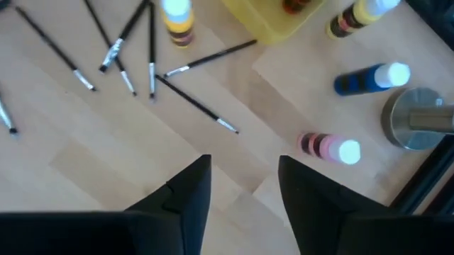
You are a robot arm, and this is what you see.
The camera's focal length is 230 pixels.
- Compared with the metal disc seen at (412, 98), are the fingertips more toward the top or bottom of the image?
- The fingertips are nearer the bottom of the image than the metal disc seen at (412, 98).
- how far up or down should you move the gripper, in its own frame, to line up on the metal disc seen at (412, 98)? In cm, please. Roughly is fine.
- Shift 3 centimeters down.
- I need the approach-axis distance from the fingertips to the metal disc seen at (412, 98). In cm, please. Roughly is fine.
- 24 centimeters from the fingertips.
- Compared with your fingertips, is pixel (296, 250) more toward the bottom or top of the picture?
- Pixel (296, 250) is nearer the bottom of the picture than the fingertips.
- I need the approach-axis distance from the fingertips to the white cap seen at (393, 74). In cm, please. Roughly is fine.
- 16 centimeters from the fingertips.
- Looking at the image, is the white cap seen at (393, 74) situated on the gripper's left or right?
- Right, no doubt.
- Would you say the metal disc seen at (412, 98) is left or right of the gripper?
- Right, judging by the image.
